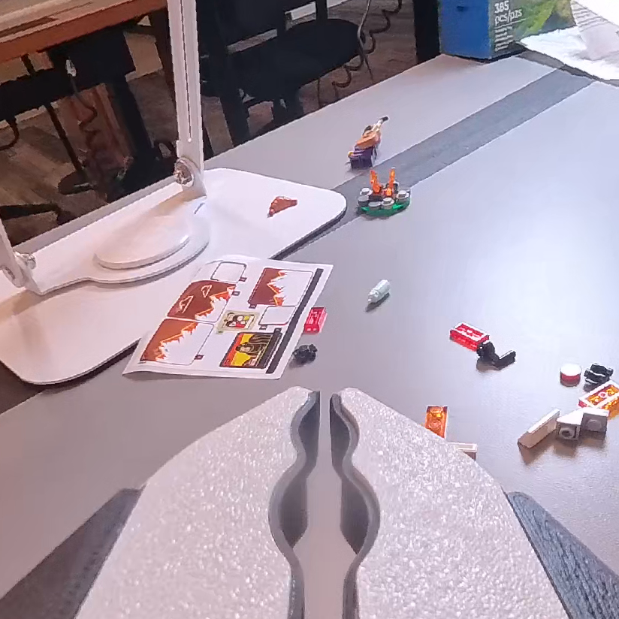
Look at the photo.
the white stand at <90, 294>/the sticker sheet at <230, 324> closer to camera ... The sticker sheet
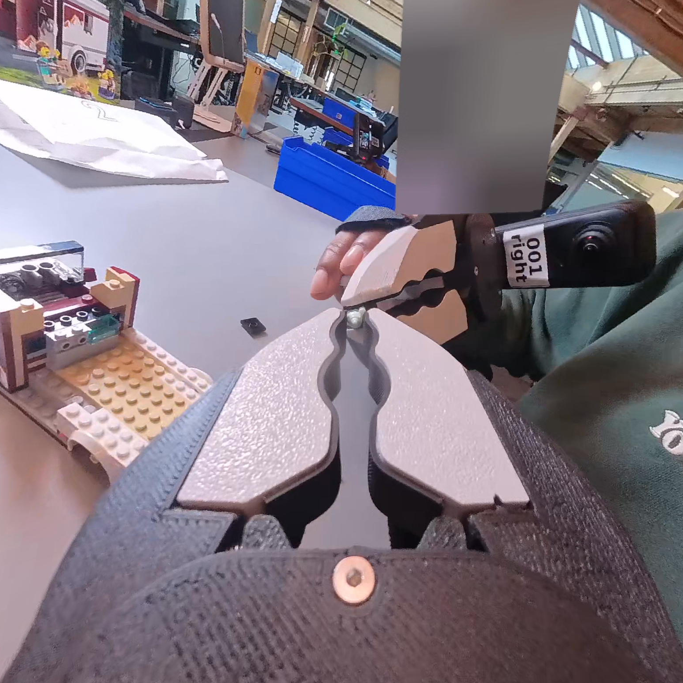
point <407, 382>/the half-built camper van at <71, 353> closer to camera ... Point <407, 382>
